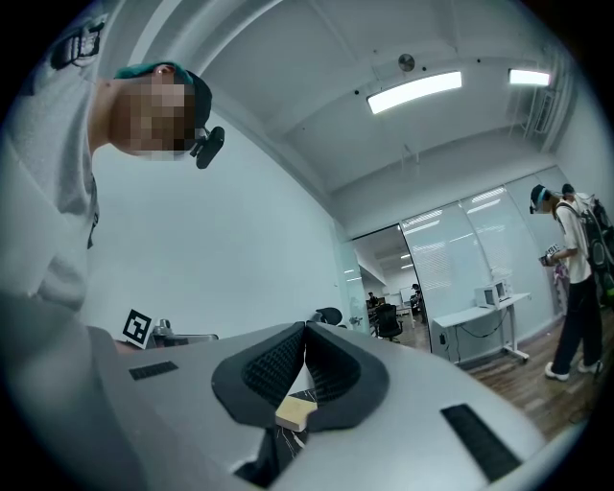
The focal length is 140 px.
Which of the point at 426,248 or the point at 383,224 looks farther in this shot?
the point at 383,224

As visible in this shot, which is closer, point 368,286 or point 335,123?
point 335,123

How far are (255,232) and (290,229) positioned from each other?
14.90 inches

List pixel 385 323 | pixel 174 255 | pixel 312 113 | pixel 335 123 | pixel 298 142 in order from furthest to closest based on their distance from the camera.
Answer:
pixel 385 323 > pixel 298 142 > pixel 335 123 > pixel 312 113 > pixel 174 255

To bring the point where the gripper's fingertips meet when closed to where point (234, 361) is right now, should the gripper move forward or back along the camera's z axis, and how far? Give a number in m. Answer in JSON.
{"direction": "back", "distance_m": 0.052}

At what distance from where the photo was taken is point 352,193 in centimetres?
277.6

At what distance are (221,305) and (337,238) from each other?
1.734 metres

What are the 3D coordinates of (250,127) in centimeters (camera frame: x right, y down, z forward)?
(-69.9, -154.5, 145.5)

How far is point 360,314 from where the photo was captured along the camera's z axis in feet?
5.988

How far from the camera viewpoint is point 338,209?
9.482ft

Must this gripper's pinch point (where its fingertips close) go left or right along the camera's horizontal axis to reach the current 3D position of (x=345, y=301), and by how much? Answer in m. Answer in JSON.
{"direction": "right", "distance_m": 0.481}

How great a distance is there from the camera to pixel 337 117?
1.558 m

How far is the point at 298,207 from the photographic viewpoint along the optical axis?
4.747 ft

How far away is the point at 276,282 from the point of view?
2.915 ft

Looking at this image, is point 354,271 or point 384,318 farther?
point 384,318

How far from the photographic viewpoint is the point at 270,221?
1019 millimetres

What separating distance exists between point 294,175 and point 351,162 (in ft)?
3.457

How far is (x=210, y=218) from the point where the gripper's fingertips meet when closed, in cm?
73.8

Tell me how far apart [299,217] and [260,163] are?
61.1cm

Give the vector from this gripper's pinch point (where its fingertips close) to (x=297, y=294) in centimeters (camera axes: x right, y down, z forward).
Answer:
(-5.2, 28.2, 91.0)

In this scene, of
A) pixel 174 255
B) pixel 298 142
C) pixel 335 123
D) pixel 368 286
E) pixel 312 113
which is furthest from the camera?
pixel 368 286

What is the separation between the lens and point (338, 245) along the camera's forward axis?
1960 mm

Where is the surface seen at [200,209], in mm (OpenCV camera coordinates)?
(-512, -191, 604)

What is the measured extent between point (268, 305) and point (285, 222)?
65.9 centimetres

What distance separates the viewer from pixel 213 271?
0.580 meters

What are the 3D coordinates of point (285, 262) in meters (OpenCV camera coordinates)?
(-0.146, 0.098, 1.018)

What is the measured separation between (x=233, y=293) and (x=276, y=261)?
1.227 ft
